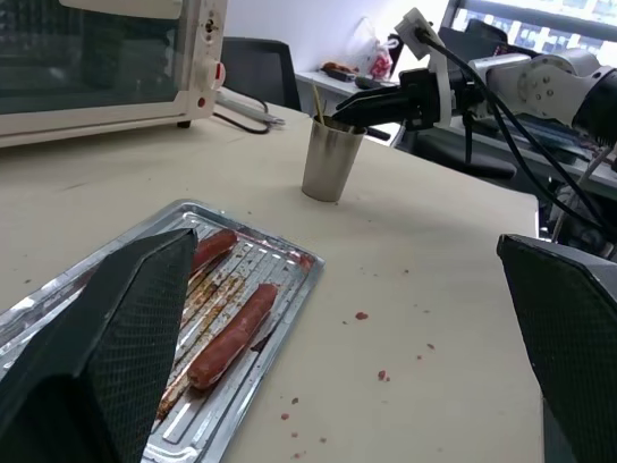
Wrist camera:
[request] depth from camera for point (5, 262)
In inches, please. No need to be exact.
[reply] 11in
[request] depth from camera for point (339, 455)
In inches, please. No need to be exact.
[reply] 9in
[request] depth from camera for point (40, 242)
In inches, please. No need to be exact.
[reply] 13in
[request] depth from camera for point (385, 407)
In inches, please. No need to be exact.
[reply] 10in
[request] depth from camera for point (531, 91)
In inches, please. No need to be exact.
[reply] 17in
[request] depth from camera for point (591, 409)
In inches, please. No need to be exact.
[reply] 3in
